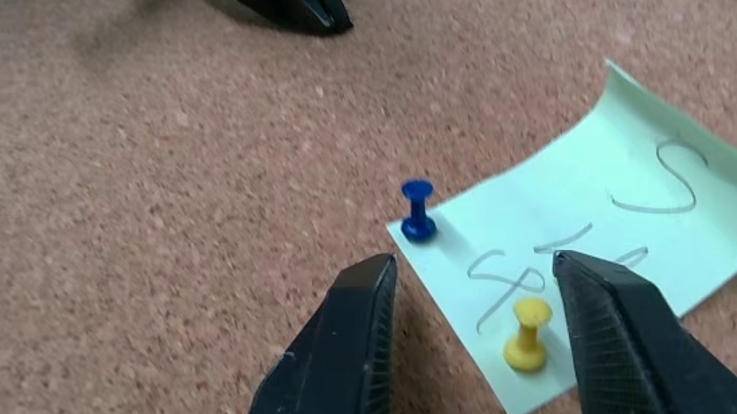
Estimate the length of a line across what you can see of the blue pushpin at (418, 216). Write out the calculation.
Physical span ≈ 1.4 cm
Edges: (418, 179), (418, 242)
Span in pixels = 242 - 179 = 63 px
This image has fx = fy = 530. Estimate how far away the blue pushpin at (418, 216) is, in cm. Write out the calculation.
Distance from the camera = focal length · physical span / span in pixels = 530 · 1.4 / 63 = 11.8 cm
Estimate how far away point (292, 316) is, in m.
0.11
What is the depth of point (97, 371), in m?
0.10
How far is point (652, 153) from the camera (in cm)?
12.8
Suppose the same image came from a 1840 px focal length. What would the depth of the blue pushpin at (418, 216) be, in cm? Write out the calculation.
Distance from the camera = focal length · physical span / span in pixels = 1840 · 1.4 / 63 = 40.9 cm
